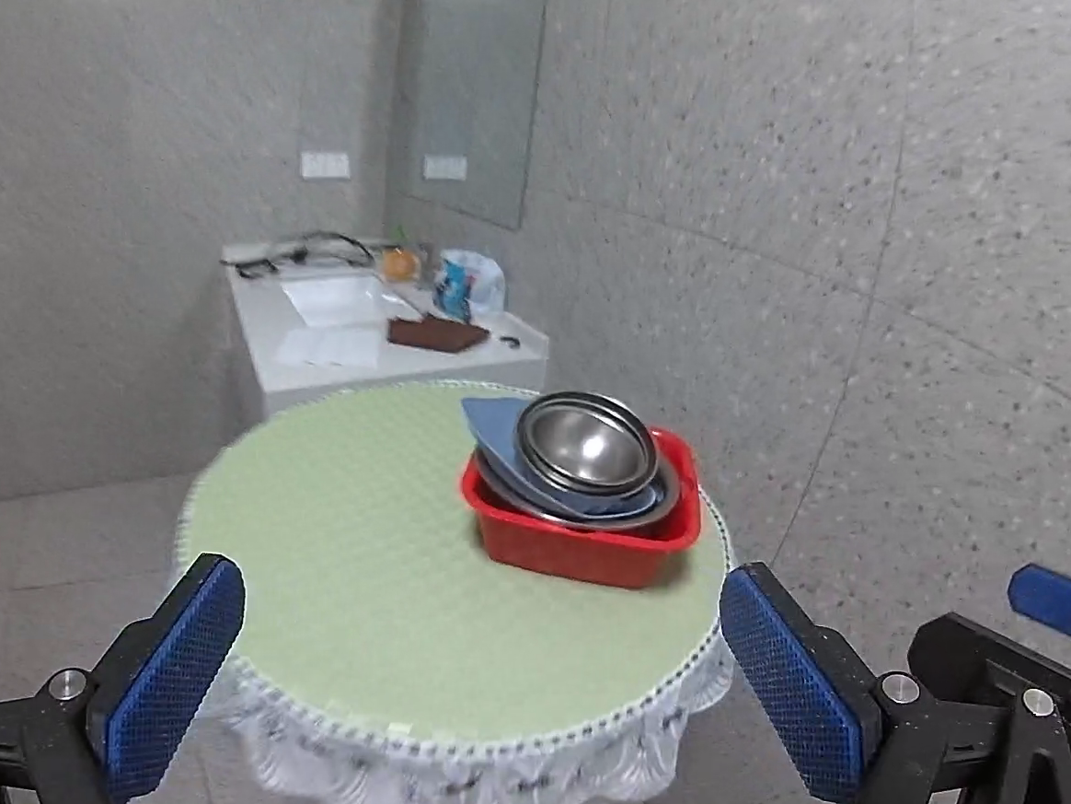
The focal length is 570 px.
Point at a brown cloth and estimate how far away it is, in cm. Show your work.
Pixel: (439, 334)
Edges: (388, 325), (482, 342)
Apparent span = sqrt((482 - 388)**2 + (342 - 325)**2) = 96 px
Real span ~ 21.8 cm
Distance from the camera = focal length * real span / apparent span = 570 * 21.8 / 96 = 129.4 cm
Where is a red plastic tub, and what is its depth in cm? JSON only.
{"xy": [613, 559], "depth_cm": 49.4}
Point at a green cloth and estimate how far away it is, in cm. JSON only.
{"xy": [383, 617], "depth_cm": 46.9}
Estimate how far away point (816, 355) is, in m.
0.65
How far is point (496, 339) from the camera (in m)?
1.24
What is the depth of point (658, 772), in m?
0.38
